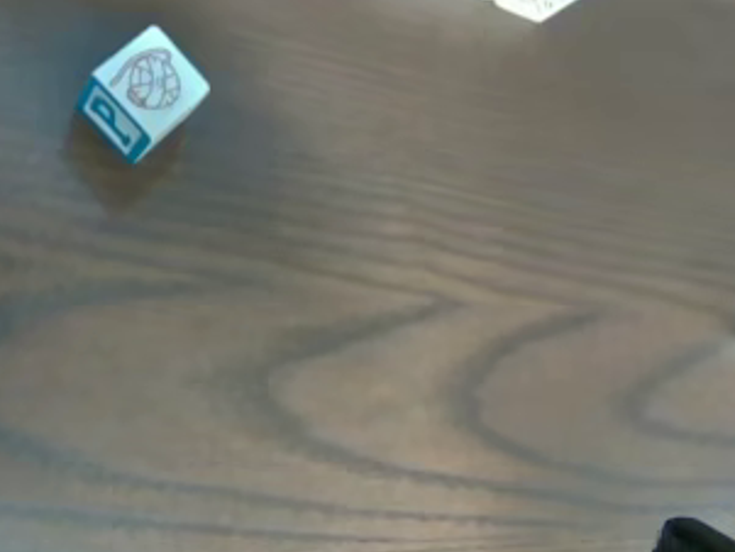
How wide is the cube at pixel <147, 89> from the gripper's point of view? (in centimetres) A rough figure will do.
Around 4 centimetres, I'd say.
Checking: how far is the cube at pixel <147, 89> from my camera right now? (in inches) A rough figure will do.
Around 11 inches.
